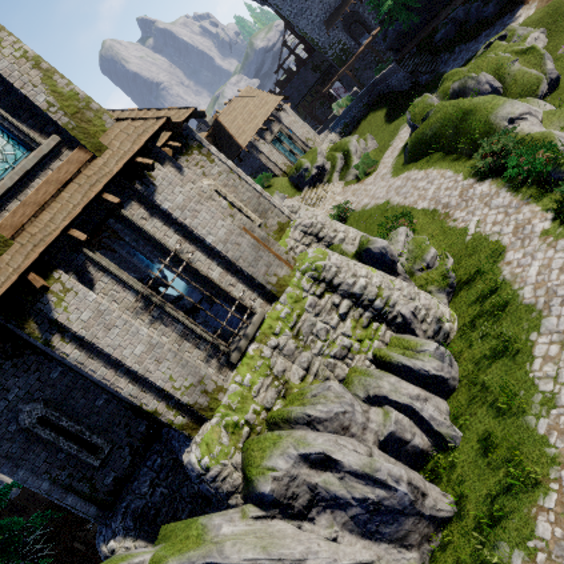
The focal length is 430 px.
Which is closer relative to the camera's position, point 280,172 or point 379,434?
point 379,434

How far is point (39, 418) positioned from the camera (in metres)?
12.0

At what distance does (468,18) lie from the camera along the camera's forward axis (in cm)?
3160

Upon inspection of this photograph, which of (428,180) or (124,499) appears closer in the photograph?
(124,499)

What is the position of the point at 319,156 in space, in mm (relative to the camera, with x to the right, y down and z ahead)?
(2753, -9400, 31233)

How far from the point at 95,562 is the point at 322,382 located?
14.7m

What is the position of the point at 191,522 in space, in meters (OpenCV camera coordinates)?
(-2.08, 5.44, 10.06)

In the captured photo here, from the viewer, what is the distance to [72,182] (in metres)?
10.6

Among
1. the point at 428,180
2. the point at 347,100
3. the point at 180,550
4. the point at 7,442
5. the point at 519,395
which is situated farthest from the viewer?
the point at 347,100

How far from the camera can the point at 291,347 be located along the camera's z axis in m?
12.2

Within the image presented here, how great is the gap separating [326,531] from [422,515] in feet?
7.09

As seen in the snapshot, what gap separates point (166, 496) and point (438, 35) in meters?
36.8

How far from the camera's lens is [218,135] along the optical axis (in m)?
36.2

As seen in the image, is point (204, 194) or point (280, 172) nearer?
point (204, 194)

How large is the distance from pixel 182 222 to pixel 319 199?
19.3 meters

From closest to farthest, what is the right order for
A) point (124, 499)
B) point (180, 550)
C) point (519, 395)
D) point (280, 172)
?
1. point (180, 550)
2. point (519, 395)
3. point (124, 499)
4. point (280, 172)

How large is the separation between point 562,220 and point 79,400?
1559cm

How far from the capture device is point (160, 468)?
12931 mm

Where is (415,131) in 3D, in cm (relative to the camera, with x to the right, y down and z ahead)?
(737, -841, 2328)

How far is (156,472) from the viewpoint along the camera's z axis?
42.4 feet

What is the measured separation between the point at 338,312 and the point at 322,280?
1071mm

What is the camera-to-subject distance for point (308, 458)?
9.99 meters

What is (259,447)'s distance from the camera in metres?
10.3
